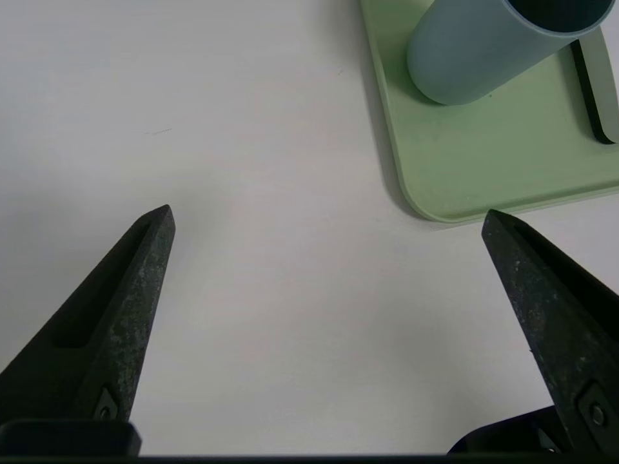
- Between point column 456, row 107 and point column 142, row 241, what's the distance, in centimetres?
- Looks like 26.6 cm.
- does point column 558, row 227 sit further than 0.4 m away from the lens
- Nope
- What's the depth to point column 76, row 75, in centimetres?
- Its depth is about 25.7 cm.
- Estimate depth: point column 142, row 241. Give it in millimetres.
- Roughly 102 mm.
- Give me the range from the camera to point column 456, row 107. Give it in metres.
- The camera is 0.304 m from point column 456, row 107.
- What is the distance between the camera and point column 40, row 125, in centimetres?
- Looks like 25.0 cm.
